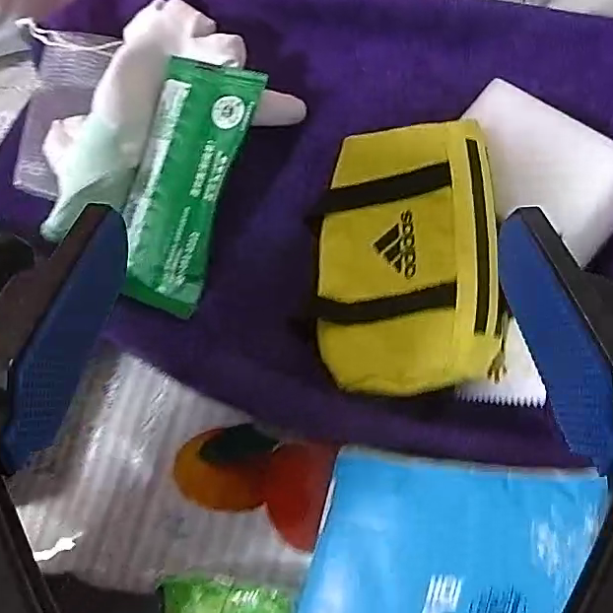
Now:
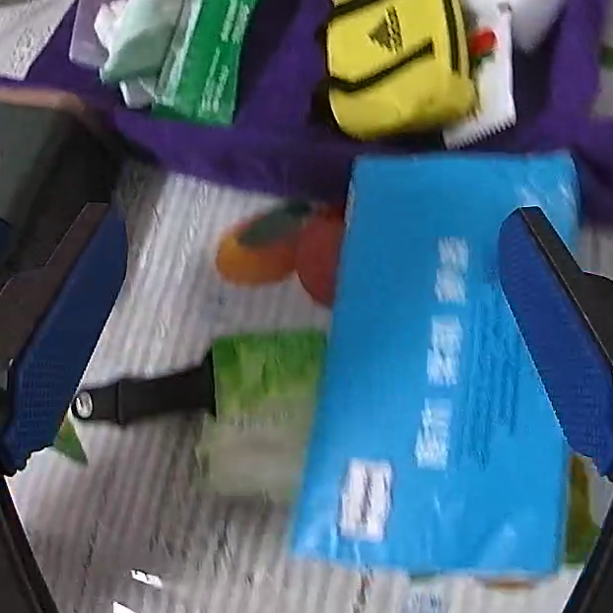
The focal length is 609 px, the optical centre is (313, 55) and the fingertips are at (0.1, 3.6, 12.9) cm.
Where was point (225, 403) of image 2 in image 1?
out of view
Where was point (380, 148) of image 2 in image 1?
[375, 411]
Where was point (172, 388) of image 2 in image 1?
[120, 606]
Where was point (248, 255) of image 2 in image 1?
[210, 474]
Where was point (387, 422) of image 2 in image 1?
out of view
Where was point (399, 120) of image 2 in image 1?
[402, 382]
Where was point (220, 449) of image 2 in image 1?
out of view
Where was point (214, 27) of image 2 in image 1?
[183, 177]
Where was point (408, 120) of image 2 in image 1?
[413, 385]
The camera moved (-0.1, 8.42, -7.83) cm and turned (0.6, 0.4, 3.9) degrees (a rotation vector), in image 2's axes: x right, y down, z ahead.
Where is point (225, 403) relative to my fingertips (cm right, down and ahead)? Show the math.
In image 1: out of view, so can't triangulate
Depth ≈ 22.0 cm
Right of the camera ≈ -3.7 cm
Down from the camera ≈ 14.4 cm
From the fingertips = (right, down, depth) − fingertips = (-3.7, 14.4, 22.0) − (0.1, 3.6, 12.9) = (-3.8, 10.8, 9.1) cm
Is that point where the fingertips would close? no
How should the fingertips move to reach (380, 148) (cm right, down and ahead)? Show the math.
In image 1: (375, 411)
Lens distortion: too large to triangulate
Depth ≈ 26.4 cm
Right of the camera = (x − centre x) × depth / focal length = (380 − 313) × 26.4 / 609 = 2.9 cm
Down from the camera = (y − centre y) × depth / focal length = (148 − 55) × 26.4 / 609 = 4.0 cm
From the fingertips = (right, down, depth) − fingertips = (2.9, 4.0, 26.4) − (0.1, 3.6, 12.9) = (2.8, 0.4, 13.5) cm
Is that point where the fingertips would close? no
